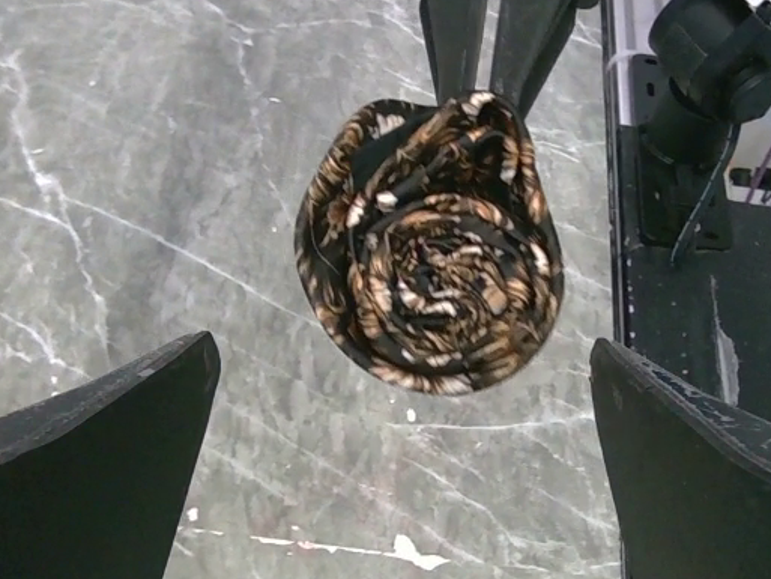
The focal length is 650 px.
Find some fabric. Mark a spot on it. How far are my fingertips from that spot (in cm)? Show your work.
Where the fingertips would meet: pixel (401, 352), depth ≈ 14.9 cm
Fabric: pixel (427, 238), depth ≈ 16.8 cm
Ahead = object depth − fingertip depth = 16.8 − 14.9 = 1.9 cm
Right of the fingertips ≈ 0.6 cm
Down from the fingertips ≈ -2.7 cm
Distance = √(ahead² + right² + down²) = √(1.9² + 0.6² + (-2.7)²) = 3.4 cm
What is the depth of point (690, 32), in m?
0.426
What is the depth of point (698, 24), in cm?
42.3
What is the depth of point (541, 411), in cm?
42.5
